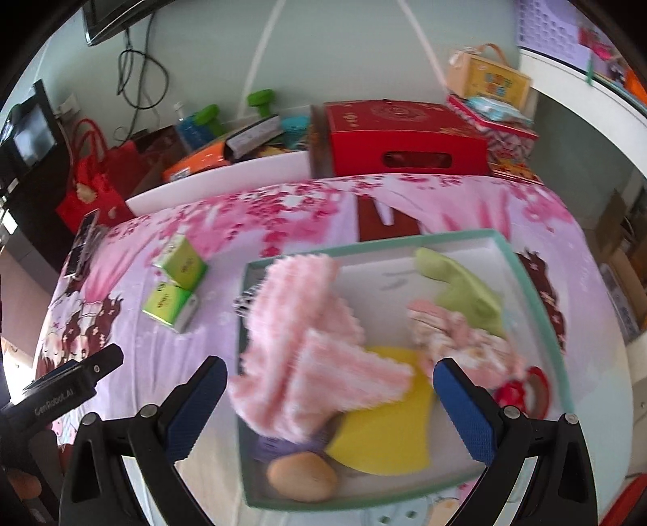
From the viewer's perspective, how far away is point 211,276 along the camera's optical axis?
0.939 feet

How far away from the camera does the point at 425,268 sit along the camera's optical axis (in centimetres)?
24.7

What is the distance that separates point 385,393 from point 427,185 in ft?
1.04

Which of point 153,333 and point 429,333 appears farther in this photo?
point 153,333

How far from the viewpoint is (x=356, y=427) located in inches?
6.09

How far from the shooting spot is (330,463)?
16.4cm

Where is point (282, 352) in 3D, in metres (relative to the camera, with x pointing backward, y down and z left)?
(-0.158, 0.044, 0.030)

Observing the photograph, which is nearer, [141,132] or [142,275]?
[142,275]

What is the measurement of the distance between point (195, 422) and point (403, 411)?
13.9 centimetres

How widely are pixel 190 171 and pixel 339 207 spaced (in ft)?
1.03

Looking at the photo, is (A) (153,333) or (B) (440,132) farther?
(B) (440,132)

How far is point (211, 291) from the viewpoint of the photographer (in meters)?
0.27

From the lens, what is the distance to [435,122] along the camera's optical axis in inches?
16.26

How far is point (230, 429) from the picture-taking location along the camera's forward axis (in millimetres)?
185

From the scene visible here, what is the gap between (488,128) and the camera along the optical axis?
0.39 m

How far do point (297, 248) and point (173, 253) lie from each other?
0.480ft

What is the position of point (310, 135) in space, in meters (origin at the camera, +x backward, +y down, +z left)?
(-0.419, -0.290, 0.034)

